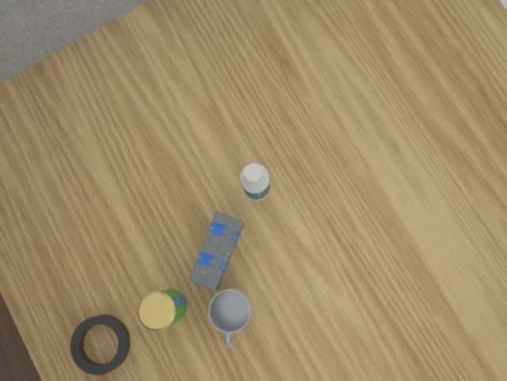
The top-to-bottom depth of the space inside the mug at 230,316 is 3 in.
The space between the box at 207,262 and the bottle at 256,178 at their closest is 2 in.
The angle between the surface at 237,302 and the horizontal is 0 degrees.
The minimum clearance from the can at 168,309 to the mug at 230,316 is 2 in.
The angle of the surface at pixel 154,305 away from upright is 90 degrees.
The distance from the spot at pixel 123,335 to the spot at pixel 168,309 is 6 in.
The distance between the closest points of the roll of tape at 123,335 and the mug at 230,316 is 7 in.
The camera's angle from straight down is 10 degrees.
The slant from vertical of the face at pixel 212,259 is 90 degrees.
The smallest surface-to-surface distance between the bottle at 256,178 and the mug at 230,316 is 7 in.
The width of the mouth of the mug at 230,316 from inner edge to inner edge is 3 in.
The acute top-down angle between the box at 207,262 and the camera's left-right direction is 69 degrees.
